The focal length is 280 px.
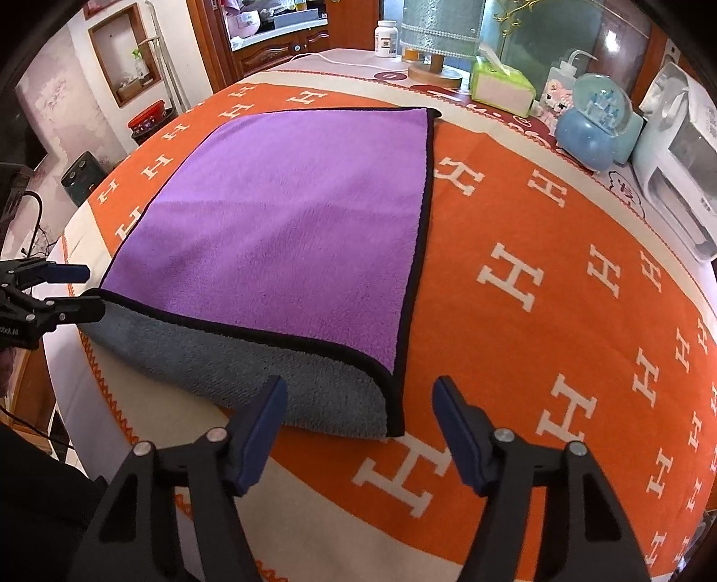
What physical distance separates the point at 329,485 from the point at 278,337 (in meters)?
0.089

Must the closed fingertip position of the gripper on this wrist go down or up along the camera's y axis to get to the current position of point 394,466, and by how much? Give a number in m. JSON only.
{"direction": "down", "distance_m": 0.051}

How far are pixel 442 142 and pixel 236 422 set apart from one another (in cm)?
30.7

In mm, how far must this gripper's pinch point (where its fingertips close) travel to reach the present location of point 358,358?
13

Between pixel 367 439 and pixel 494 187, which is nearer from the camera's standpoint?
pixel 367 439

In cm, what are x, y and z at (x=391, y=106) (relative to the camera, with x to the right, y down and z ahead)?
(4.2, -27.0, 29.2)

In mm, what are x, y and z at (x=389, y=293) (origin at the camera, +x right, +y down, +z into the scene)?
(18, -9, 172)

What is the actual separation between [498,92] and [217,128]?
42.2 centimetres

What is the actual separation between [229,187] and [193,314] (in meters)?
0.131

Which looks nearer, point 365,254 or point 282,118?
point 365,254

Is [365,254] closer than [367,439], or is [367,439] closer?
[367,439]

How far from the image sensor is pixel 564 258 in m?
0.187

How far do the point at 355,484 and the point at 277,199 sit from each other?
0.215 m

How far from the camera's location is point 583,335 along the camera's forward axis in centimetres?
15.8

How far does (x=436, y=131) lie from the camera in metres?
0.260

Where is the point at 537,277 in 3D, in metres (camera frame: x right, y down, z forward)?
(0.137, -0.023, 0.179)

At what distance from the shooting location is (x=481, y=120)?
0.281m

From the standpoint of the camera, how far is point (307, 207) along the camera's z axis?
8.02 inches

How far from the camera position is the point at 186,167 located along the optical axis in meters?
0.247

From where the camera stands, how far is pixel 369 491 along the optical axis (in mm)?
127

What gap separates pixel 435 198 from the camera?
21.1 cm

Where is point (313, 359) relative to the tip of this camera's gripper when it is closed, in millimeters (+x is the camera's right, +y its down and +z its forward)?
(-26, -9, 12)

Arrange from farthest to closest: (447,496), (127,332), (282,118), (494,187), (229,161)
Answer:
(282,118) > (229,161) > (494,187) > (127,332) > (447,496)

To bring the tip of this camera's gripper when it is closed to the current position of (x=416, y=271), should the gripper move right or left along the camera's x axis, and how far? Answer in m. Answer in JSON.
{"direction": "right", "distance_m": 0.037}

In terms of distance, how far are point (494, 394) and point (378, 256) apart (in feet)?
0.384

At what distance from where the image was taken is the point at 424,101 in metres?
0.301

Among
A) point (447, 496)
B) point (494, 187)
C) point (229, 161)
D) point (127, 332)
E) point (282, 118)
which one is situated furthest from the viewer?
point (282, 118)
